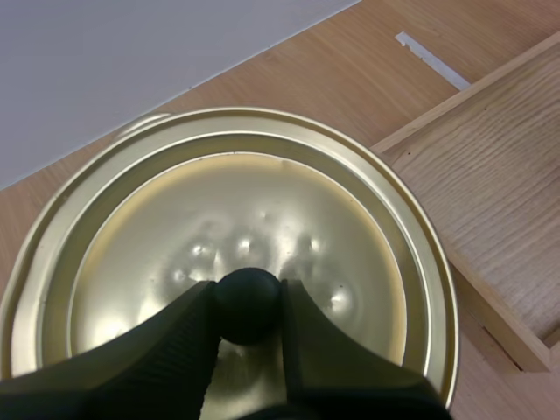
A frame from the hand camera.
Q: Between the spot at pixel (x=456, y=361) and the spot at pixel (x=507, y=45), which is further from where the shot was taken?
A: the spot at pixel (x=507, y=45)
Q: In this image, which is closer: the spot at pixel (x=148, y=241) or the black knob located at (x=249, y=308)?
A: the black knob located at (x=249, y=308)
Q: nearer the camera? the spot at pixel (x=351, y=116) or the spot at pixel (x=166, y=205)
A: the spot at pixel (x=166, y=205)
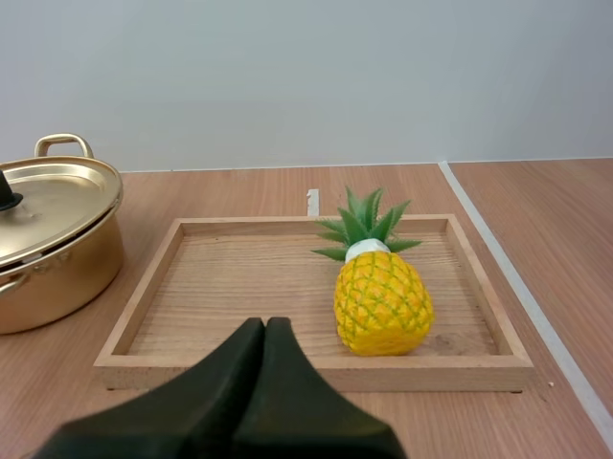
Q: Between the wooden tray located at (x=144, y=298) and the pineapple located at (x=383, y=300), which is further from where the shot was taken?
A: the wooden tray
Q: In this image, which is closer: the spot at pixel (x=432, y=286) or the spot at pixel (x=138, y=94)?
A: the spot at pixel (x=432, y=286)
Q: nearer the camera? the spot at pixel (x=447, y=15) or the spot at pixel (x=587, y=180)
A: the spot at pixel (x=447, y=15)
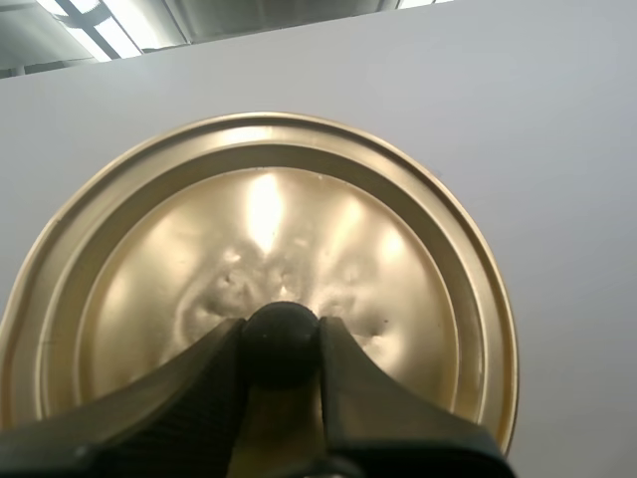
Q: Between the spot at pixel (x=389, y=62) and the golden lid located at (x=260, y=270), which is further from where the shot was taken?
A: the spot at pixel (x=389, y=62)
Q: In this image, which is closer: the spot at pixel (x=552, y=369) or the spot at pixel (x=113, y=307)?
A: the spot at pixel (x=113, y=307)
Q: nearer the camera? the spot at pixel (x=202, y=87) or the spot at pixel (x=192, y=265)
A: the spot at pixel (x=192, y=265)
